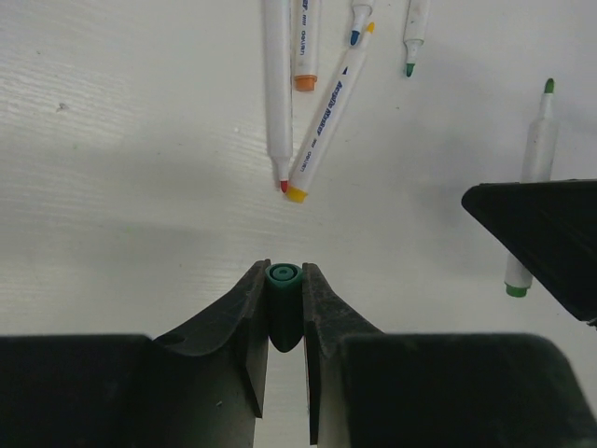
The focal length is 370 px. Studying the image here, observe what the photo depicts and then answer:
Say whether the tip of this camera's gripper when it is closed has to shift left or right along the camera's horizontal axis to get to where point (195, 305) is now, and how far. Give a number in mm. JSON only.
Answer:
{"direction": "left", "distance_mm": 54}

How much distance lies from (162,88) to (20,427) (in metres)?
0.176

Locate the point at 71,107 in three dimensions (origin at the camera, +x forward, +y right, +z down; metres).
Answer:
(0.164, -0.104, -0.055)

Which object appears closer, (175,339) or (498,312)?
(175,339)

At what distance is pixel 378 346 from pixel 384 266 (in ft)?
0.736

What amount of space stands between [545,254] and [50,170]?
235 millimetres

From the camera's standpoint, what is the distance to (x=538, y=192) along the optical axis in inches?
6.88

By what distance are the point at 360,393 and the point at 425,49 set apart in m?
0.247

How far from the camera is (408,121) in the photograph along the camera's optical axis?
0.771 feet

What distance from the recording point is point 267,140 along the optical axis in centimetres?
20.2

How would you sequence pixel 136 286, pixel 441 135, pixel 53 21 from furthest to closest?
1. pixel 441 135
2. pixel 136 286
3. pixel 53 21

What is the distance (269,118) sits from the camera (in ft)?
0.654

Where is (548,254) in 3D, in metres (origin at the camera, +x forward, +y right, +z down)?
(0.173, 0.118, 0.012)

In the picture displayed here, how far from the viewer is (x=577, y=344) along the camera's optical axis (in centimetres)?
36.7

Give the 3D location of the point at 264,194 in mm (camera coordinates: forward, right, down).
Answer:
(208, -21, -20)

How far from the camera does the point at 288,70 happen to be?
195 millimetres

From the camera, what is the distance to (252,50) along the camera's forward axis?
7.44 inches

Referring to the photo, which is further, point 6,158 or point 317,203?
point 317,203

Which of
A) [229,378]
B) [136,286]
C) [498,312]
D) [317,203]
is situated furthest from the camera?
[498,312]

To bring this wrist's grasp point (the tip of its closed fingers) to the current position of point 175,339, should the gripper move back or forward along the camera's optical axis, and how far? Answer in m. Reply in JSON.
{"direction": "back", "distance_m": 0.077}

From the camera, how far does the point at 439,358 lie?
0.032 meters

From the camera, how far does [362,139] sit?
225 mm

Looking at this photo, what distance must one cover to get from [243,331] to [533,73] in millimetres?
298

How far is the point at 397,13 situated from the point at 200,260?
0.611 feet

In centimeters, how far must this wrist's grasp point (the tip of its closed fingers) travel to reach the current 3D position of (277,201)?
7.0

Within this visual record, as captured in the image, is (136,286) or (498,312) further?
(498,312)

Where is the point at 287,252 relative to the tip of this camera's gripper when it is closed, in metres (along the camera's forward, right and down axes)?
(0.071, -0.002, -0.002)
